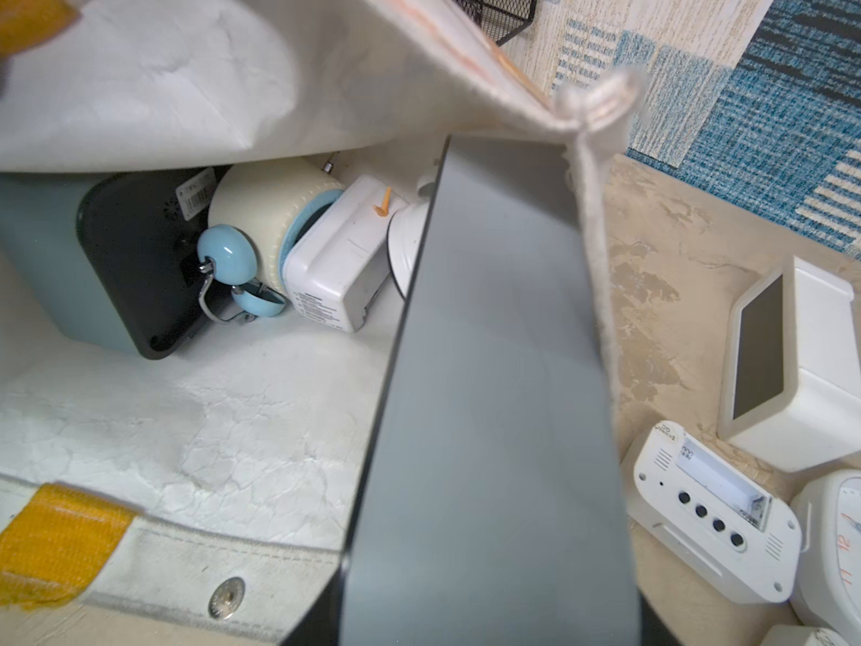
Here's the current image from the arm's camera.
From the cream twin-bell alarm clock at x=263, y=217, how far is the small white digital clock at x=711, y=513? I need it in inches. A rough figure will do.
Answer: approximately 12 in
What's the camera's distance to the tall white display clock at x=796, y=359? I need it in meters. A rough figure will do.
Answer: approximately 0.22 m
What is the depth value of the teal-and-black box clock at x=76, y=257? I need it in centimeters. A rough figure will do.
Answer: approximately 16 cm
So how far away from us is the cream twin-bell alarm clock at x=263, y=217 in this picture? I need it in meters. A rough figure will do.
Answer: approximately 0.22 m
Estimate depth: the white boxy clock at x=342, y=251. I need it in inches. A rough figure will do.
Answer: approximately 9 in
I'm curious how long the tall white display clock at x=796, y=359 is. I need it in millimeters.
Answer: approximately 140 mm
